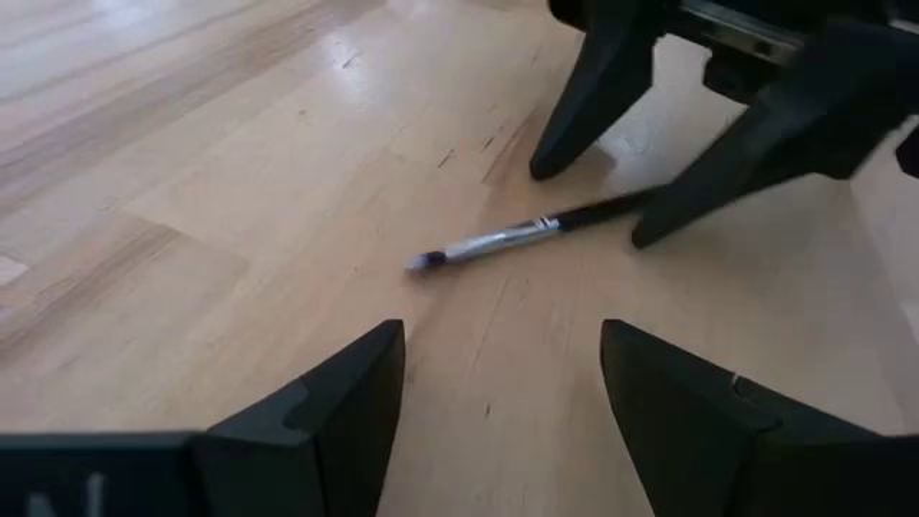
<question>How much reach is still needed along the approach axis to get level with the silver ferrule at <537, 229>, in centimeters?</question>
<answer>Roughly 4.7 centimeters ahead of the tips.</answer>
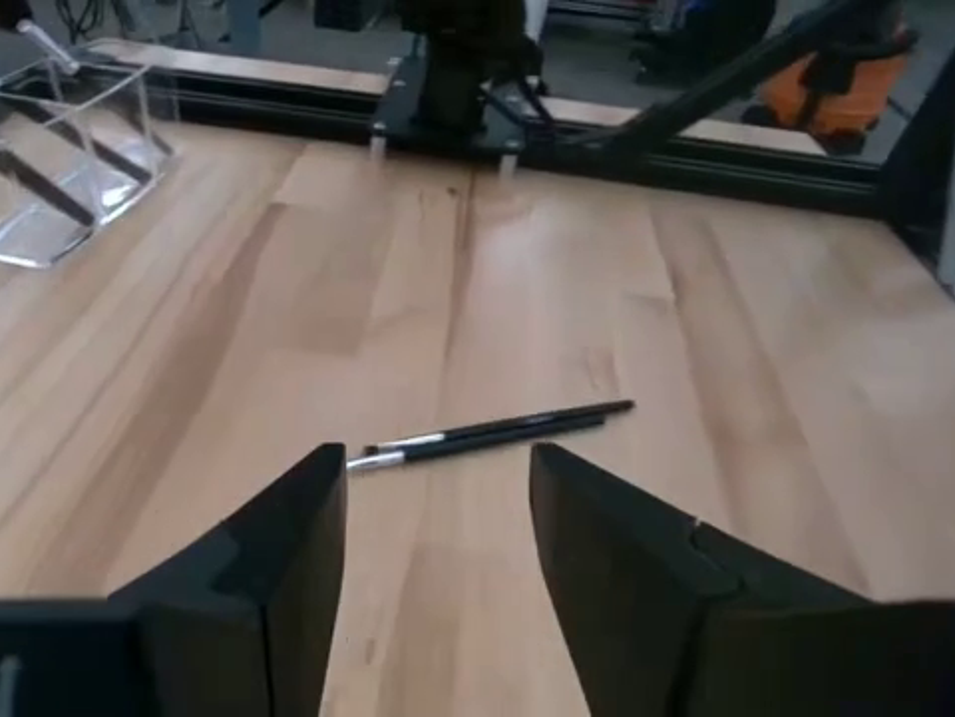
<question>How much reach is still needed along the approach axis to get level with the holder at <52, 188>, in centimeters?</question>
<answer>Roughly 29.6 centimeters ahead of the tips.</answer>
